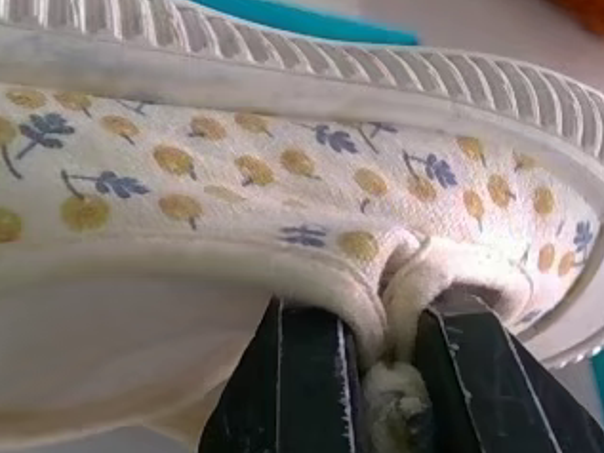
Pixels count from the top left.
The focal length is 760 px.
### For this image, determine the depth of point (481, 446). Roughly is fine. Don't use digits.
seven centimetres

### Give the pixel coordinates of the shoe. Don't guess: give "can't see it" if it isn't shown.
(155, 181)

